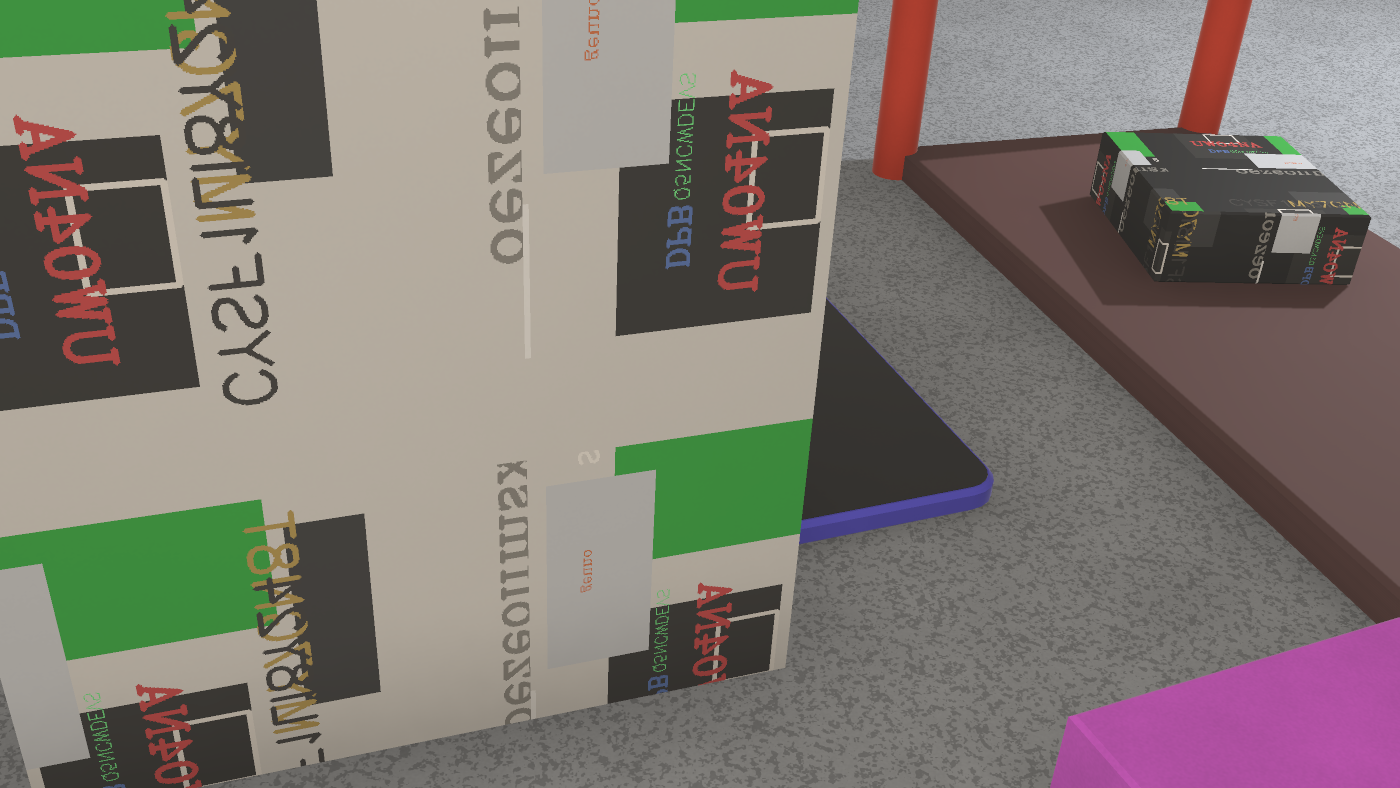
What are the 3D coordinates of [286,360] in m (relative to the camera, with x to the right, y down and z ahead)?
(-0.076, -0.006, 0.256)

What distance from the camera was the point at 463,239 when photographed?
25.5 centimetres

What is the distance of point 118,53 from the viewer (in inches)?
8.64

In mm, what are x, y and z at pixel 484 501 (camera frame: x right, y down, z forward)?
(-44, 22, 287)

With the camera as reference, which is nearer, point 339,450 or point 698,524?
point 339,450

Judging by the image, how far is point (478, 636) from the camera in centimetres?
30.5

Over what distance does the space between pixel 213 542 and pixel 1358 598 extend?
11.45 inches

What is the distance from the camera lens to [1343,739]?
28.0 centimetres

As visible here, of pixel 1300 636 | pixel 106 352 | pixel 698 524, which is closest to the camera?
pixel 106 352

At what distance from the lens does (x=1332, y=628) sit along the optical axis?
367 mm

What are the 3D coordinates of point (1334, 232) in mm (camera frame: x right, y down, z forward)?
(229, -58, 505)

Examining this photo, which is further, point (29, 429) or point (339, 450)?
point (339, 450)

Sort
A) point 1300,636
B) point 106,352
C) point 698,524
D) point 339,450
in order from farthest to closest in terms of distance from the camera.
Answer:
1. point 1300,636
2. point 698,524
3. point 339,450
4. point 106,352

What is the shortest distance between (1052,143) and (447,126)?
0.440 metres

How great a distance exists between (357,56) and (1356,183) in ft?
1.770

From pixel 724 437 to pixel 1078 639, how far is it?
121 mm

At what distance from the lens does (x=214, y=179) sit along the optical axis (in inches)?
9.23

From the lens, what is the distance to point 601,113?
25.1 cm

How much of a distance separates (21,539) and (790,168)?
0.159m

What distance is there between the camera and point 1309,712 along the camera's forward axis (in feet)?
0.938

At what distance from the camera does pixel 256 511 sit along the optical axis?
10.64 inches

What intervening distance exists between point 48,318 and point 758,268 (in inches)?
5.12
